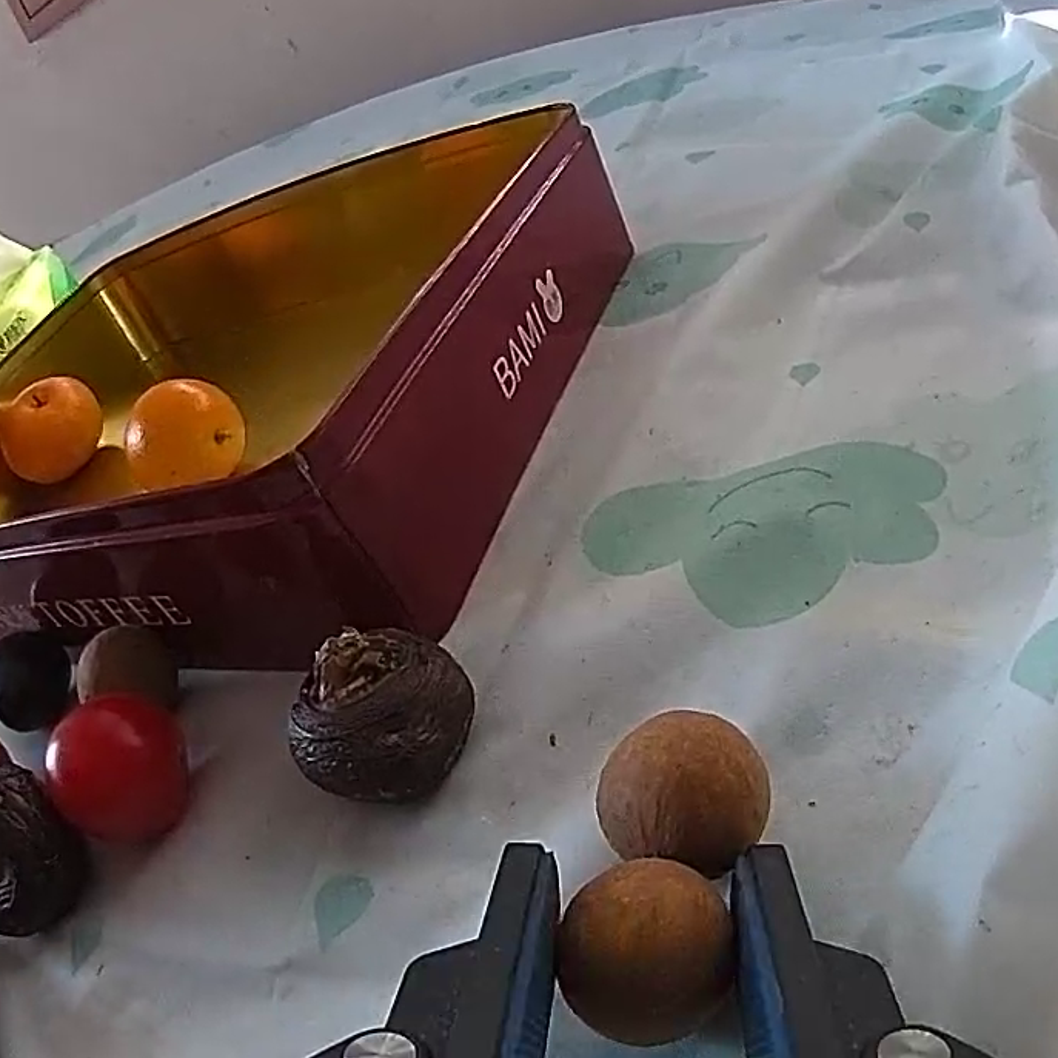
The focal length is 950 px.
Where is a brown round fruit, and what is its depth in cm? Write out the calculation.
Position in the image: (678, 784)
Opposite edges: (601, 771), (769, 807)
Size in pixels = sqrt((769 - 601)^2 + (807 - 771)^2) = 172 px
True size: about 2.4 cm
Depth = focal length * true size / size in pixels = 950 * 2.4 / 172 = 13.3 cm
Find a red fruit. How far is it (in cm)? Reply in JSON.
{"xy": [113, 764], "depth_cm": 16.1}
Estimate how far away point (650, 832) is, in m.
0.124
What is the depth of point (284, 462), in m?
0.153
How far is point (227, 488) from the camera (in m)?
0.160
